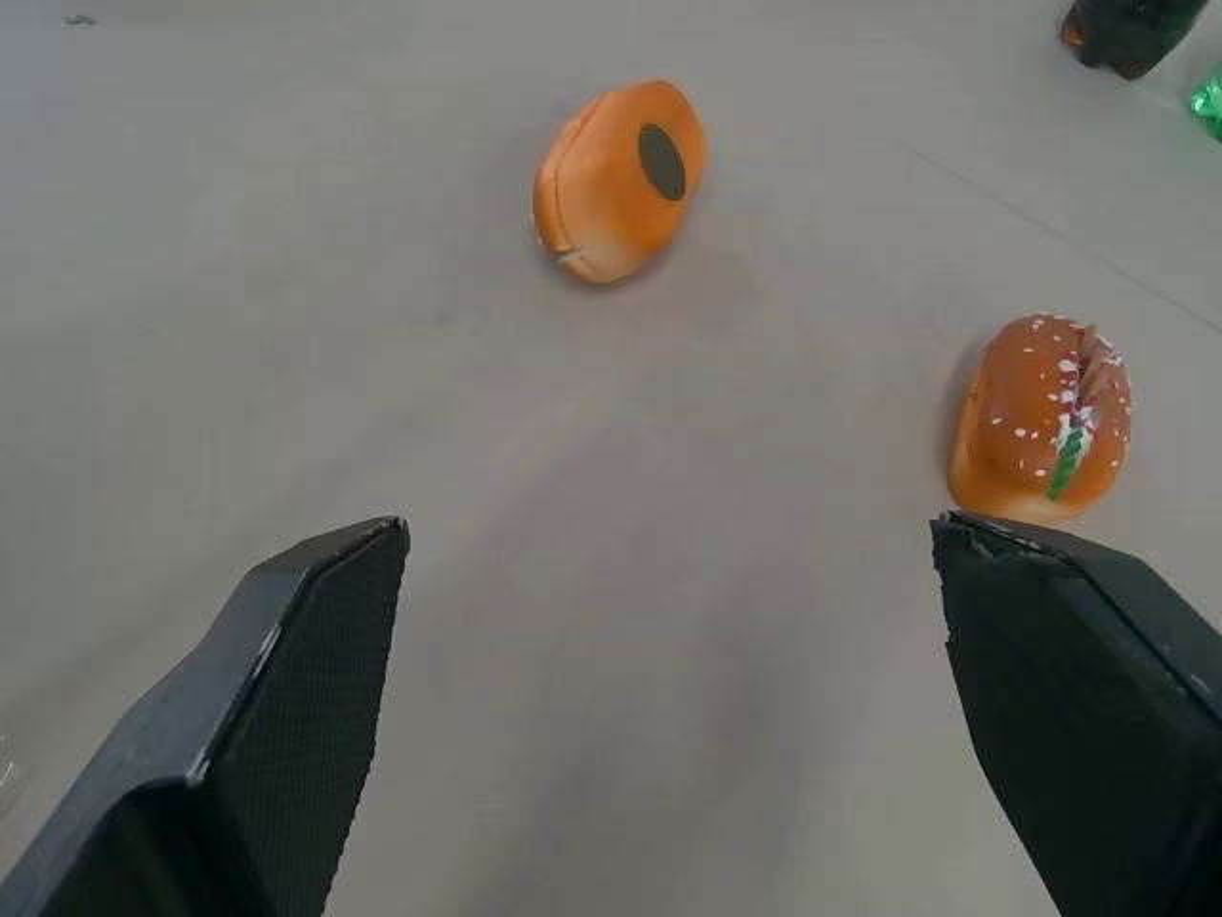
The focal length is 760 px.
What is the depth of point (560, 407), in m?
0.23
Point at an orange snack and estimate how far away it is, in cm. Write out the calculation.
Location: (617, 180)
Opposite edges: (568, 122), (673, 238)
Size in the image = √((673 - 568)² + (238 - 122)²) = 156 px
True size ≈ 5.2 cm
Distance = focal length × true size / size in the image = 760 × 5.2 / 156 = 25.3 cm
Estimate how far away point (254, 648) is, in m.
0.07
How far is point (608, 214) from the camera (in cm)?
24.4
